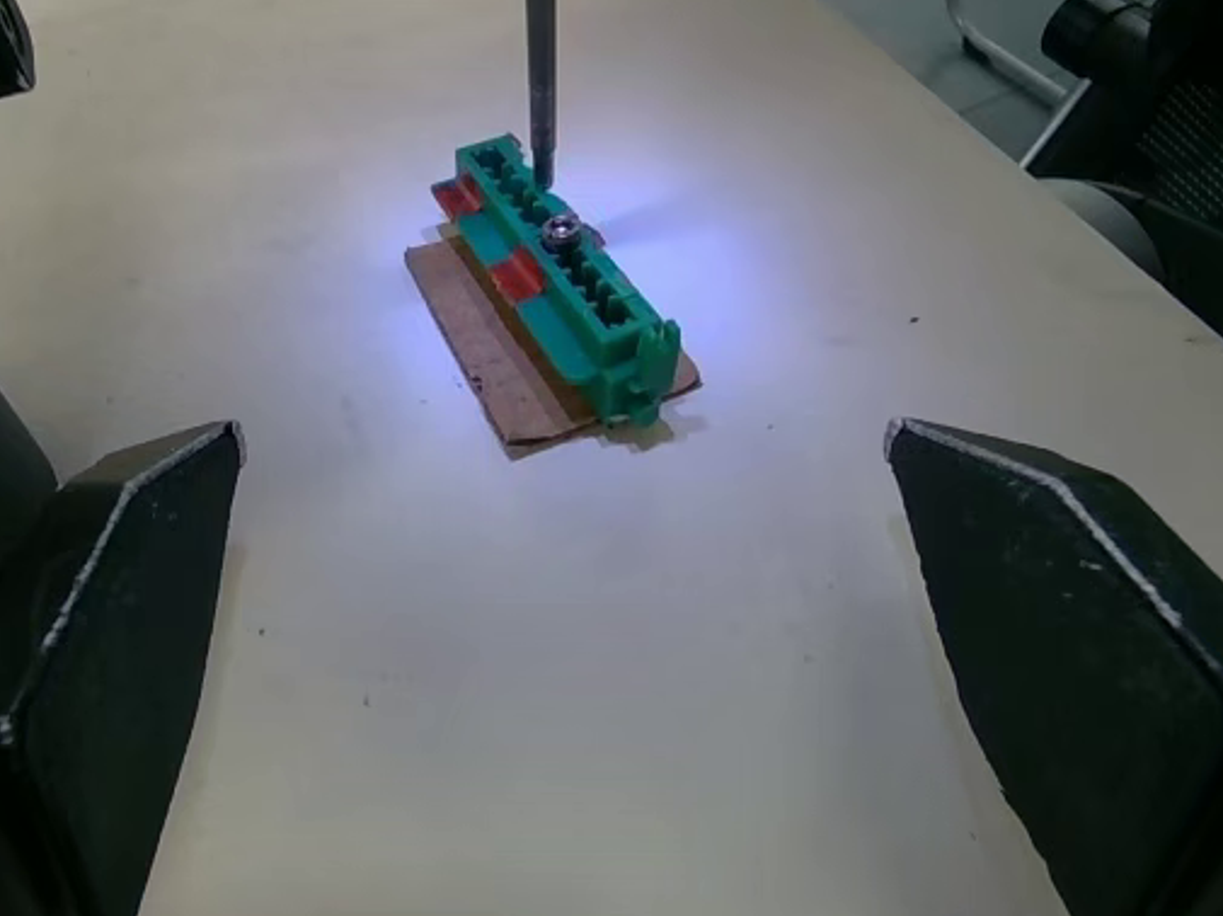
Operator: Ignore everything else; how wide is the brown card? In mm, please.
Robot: 10 mm.
